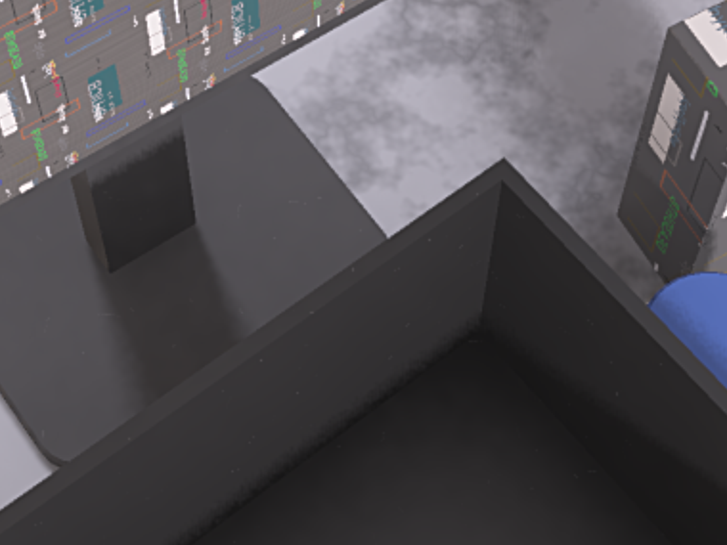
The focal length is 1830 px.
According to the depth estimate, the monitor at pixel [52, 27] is 79 cm from the camera.
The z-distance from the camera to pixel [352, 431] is 98 cm.
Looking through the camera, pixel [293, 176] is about 104 cm away.
